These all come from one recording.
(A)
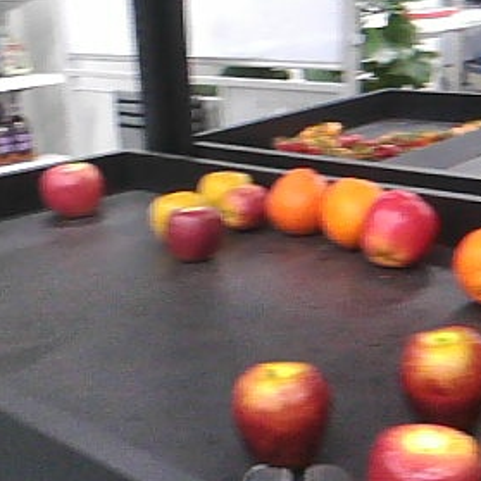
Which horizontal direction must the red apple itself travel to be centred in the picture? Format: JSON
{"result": "left"}
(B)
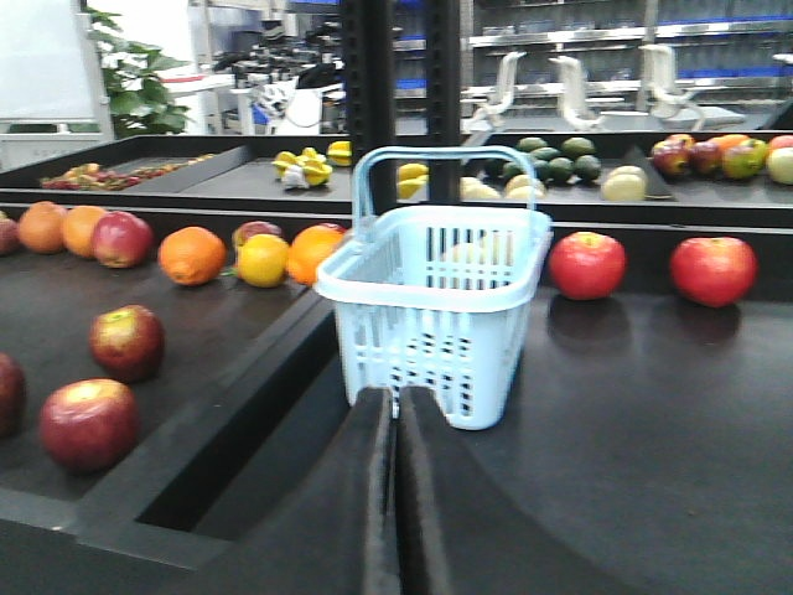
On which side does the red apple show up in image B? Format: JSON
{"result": "right"}
